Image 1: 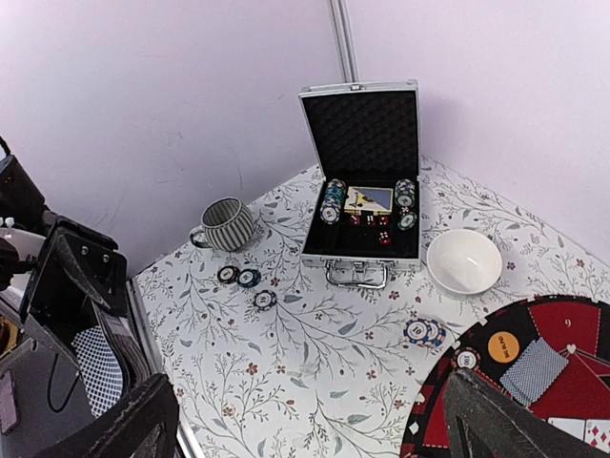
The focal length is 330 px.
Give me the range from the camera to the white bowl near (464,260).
0.472 meters
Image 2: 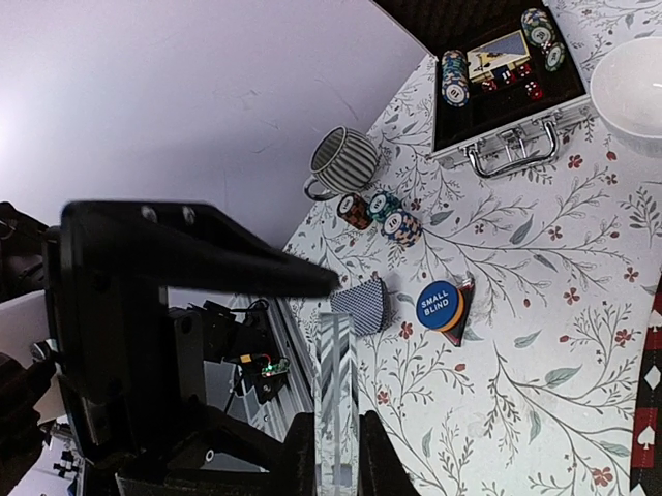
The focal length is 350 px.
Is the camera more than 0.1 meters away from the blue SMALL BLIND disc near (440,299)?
yes
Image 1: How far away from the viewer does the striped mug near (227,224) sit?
0.587 meters
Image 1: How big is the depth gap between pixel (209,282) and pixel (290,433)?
0.220 meters
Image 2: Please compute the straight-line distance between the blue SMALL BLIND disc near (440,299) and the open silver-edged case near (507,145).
0.186 meters
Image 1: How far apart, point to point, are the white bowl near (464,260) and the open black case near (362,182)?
0.268 meters
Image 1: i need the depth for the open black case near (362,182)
0.653 meters
